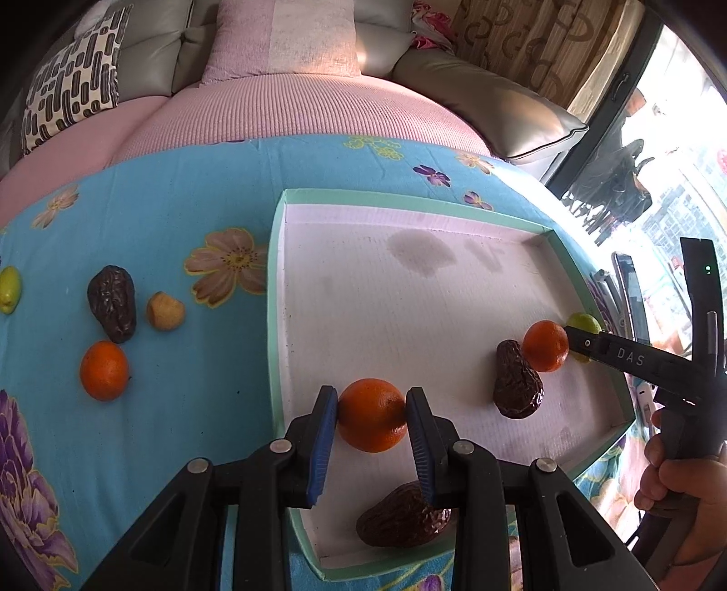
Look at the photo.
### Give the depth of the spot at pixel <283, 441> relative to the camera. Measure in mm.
78

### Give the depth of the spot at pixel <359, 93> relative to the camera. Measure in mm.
413

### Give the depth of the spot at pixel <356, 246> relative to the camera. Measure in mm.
205

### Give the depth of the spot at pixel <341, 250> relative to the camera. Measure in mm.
200

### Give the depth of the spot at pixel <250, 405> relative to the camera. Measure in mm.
136

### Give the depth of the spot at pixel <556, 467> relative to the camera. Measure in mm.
60

